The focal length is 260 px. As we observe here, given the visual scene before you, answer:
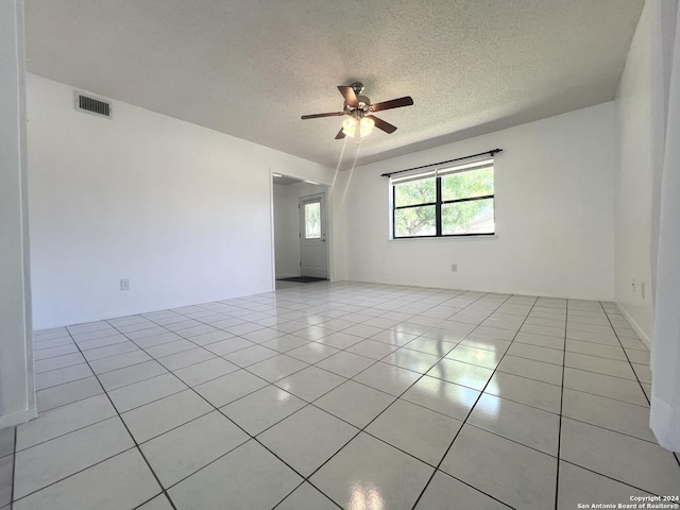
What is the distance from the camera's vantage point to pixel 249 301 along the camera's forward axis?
388cm

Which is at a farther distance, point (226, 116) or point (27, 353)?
point (226, 116)

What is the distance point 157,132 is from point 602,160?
5612 mm

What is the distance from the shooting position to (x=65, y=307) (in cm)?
273

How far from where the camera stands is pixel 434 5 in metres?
1.89

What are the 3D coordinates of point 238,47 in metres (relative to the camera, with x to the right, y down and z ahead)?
(-0.87, -1.78, 2.26)

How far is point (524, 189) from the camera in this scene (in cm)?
384

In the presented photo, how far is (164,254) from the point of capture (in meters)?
3.43

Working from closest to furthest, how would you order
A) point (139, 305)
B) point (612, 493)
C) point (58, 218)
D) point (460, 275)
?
point (612, 493)
point (58, 218)
point (139, 305)
point (460, 275)

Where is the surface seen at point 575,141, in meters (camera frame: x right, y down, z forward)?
(3.08, -1.48, 3.46)

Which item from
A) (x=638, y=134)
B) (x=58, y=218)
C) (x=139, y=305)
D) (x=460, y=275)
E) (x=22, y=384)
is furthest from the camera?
(x=460, y=275)

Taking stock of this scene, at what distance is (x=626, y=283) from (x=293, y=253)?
6122mm

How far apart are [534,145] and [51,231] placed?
19.4 feet

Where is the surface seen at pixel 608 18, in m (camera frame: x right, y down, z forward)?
(2.06, -1.82, 2.03)

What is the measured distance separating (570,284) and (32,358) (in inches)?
201

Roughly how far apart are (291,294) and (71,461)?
3.46 meters

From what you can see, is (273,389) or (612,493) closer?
(612,493)

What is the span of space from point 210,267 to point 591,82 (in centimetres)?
515

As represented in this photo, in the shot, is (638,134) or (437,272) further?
(437,272)

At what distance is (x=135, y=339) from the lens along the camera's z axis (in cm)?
231

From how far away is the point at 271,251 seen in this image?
15.4ft

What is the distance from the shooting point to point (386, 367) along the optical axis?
171cm

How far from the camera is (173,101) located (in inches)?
122
